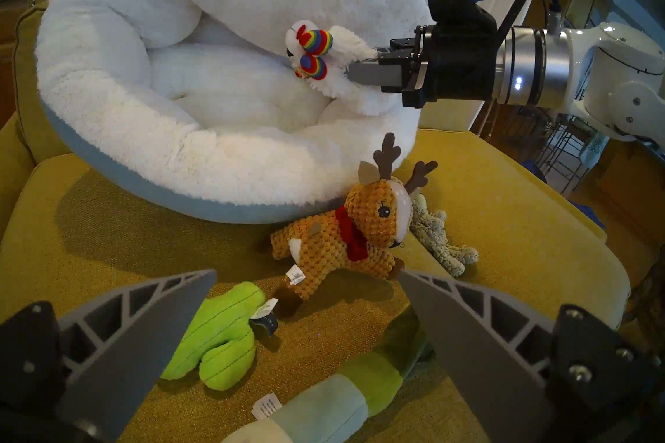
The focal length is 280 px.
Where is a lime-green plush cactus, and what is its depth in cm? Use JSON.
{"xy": [217, 341], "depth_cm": 21.0}
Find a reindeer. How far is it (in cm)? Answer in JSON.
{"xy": [352, 237], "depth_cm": 27.9}
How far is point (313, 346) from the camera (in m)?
0.246
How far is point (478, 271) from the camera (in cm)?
40.5
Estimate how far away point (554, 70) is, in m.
0.203
